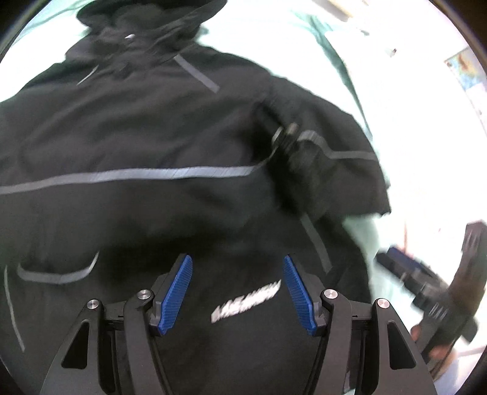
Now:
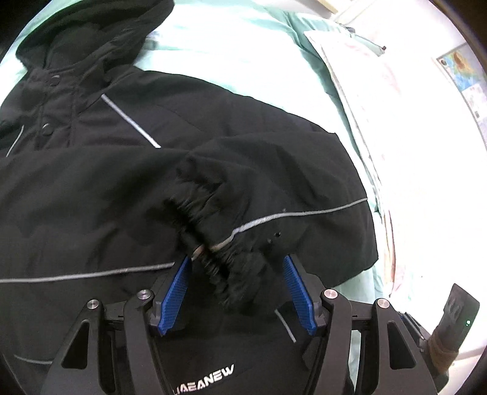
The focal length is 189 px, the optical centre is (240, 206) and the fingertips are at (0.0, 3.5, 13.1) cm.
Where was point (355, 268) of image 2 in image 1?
[372, 206]
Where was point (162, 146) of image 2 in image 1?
[229, 94]
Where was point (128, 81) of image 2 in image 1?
[196, 50]
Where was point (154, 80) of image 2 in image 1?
[216, 54]
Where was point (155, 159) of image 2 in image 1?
[224, 100]
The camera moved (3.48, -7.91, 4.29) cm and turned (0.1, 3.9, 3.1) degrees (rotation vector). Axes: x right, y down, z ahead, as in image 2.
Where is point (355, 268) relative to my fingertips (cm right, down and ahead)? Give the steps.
Match in image 1: (372, 206)
Lens distortion: too large to triangulate
Estimated depth: about 18.3 cm
Right of the camera: about 13.5 cm
Down from the camera: about 7.2 cm
From the fingertips = (right, down, depth) - fingertips = (13.5, 7.2, 18.3) - (0.0, 3.5, 13.1) = (13.5, 3.7, 5.2) cm
Between the fingers? no
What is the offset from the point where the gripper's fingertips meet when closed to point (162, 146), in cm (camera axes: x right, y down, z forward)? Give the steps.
Match in image 1: (229, 94)
Lens distortion: too large to triangulate
Estimated depth: about 15.6 cm
Right of the camera: about -7.1 cm
Down from the camera: about -5.5 cm
From the fingertips = (right, down, depth) - fingertips = (-7.1, -5.5, 15.6) - (0.0, 3.5, 13.1) = (-7.1, -9.0, 2.5) cm
Between the fingers? no
